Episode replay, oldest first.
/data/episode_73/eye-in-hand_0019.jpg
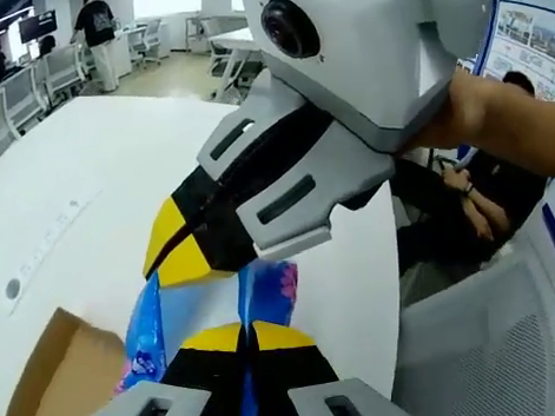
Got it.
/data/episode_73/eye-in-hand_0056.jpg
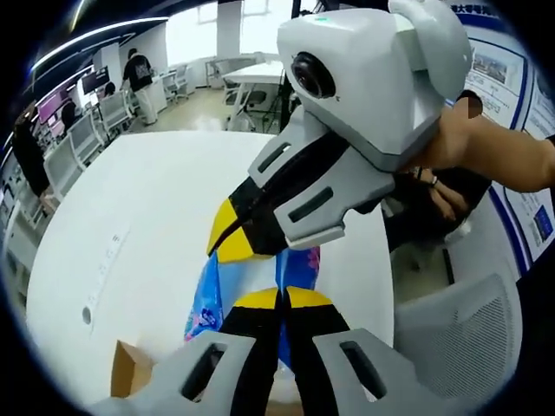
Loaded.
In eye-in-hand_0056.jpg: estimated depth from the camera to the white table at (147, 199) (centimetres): 36.9
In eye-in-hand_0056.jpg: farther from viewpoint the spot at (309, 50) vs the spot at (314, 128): spot at (314, 128)
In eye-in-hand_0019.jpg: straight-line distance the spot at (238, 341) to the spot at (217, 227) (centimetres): 4.9
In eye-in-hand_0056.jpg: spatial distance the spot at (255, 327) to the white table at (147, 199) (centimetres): 45.6
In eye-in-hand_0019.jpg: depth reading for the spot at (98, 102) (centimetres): 67.3
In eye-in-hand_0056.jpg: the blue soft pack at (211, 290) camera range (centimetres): 10.5
